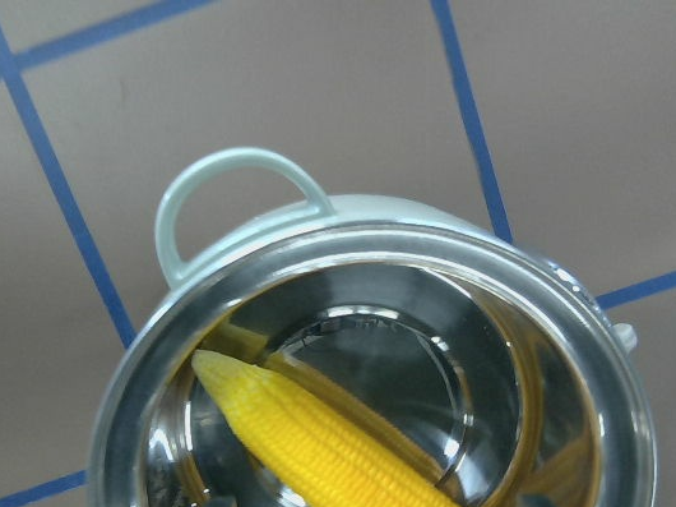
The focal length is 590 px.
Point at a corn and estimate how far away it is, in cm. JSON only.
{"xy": [351, 479], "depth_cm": 28.7}
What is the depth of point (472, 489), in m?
0.34
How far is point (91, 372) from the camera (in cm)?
36.2
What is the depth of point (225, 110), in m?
0.33
